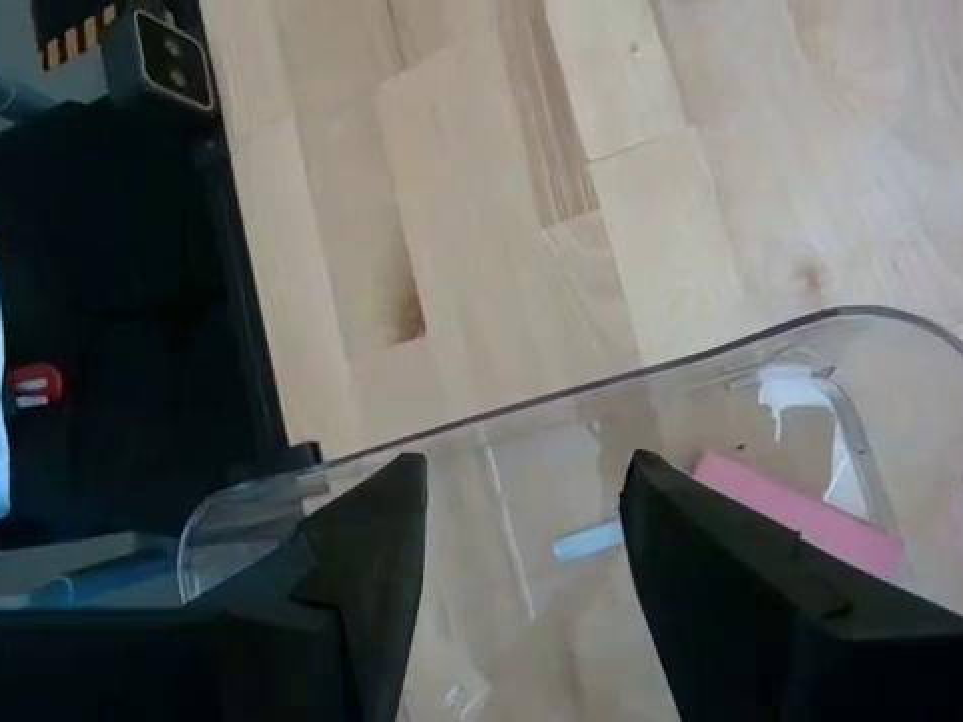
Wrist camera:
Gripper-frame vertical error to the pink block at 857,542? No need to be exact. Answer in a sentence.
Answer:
The TCP, moving up or down in gripper coordinates to center on the pink block at 857,542, needs to go 10 centimeters down.
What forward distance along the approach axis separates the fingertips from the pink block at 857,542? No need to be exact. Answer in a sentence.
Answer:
The axial distance from the jaws to the pink block at 857,542 is 12 centimeters.
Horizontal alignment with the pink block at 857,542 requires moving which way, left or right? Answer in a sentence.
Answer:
The lateral correction needed for the pink block at 857,542 is to the right.
